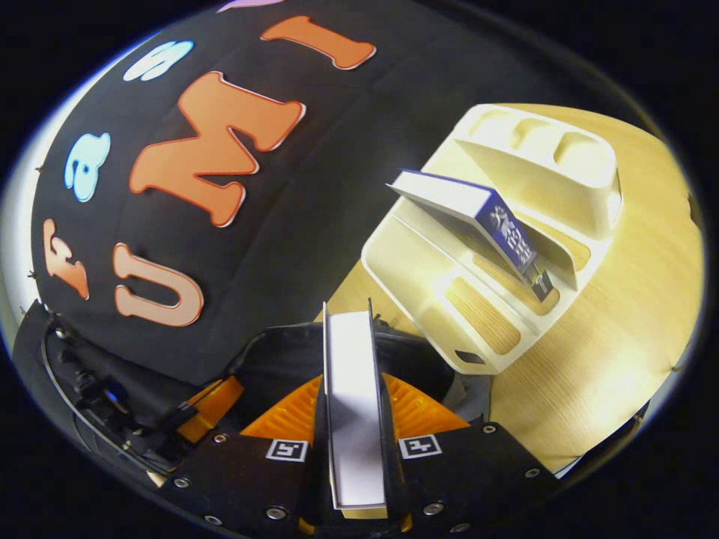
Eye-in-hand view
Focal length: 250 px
1. Let me know the depth of the book at x=353, y=404. [mm] Answer in JSON.
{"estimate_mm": 114}
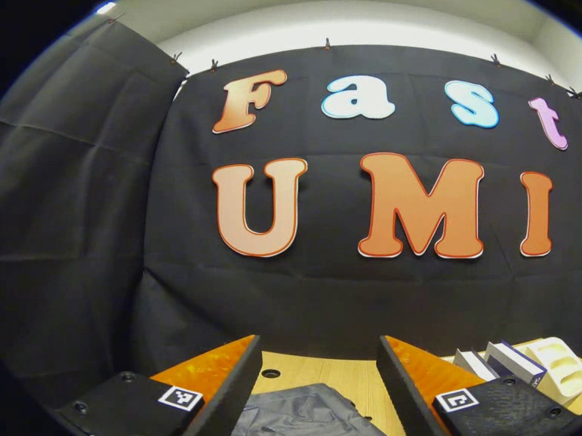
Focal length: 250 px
2. Let me know the depth of the wooden table at x=358, y=383. [mm] Answer in JSON.
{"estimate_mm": 497}
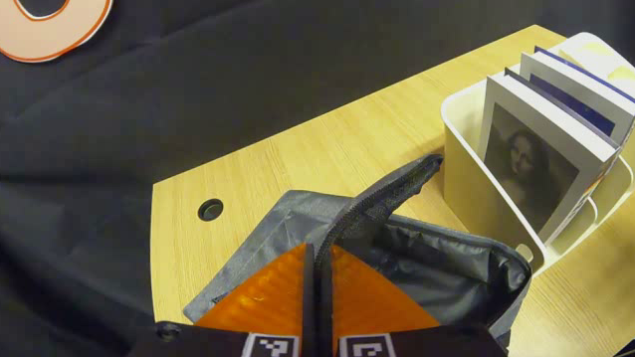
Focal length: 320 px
3. Let me know the depth of the surface at x=59, y=243. [mm] Answer in JSON.
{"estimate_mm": 624}
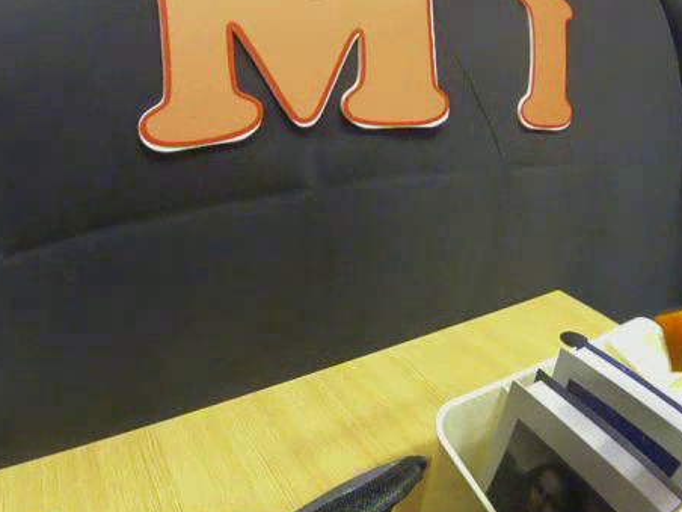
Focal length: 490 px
4. Let me know the depth of the surface at x=377, y=334. [mm] Answer in JSON.
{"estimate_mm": 739}
